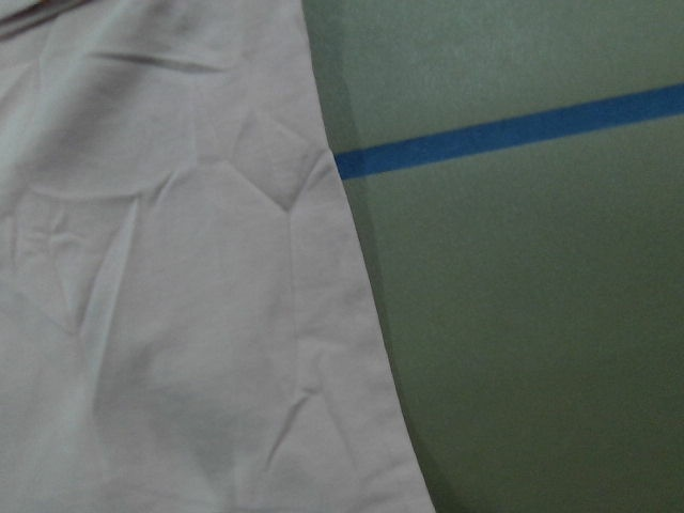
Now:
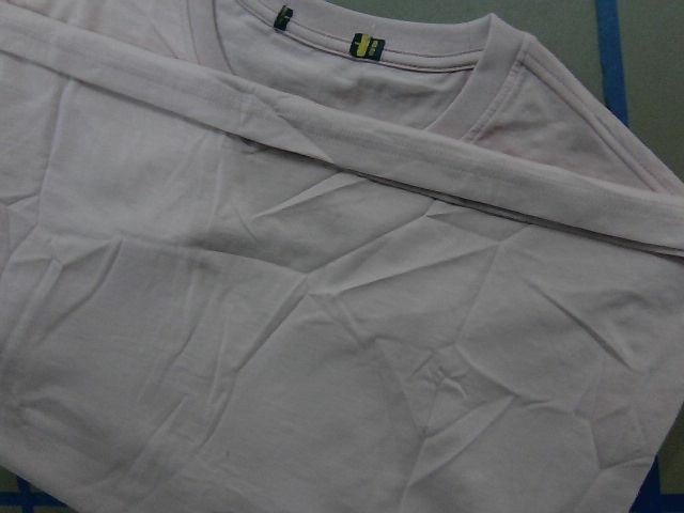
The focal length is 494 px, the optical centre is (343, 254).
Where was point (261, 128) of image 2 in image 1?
out of view
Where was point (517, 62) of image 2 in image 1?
out of view
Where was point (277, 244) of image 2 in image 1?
out of view
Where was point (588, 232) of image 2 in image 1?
out of view
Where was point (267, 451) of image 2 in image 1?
out of view
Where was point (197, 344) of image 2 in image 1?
out of view
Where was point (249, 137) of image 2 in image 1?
out of view
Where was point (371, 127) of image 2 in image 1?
out of view
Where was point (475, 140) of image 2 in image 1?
out of view
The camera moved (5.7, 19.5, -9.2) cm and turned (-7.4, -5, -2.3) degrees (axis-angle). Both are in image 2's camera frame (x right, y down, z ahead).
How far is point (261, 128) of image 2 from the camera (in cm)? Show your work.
Match in image 1: out of view, so can't triangulate
Depth by eye ≈ 27.8 cm
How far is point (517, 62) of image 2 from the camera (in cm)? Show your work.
Match in image 1: out of view, so can't triangulate
Depth by eye ≈ 24.7 cm
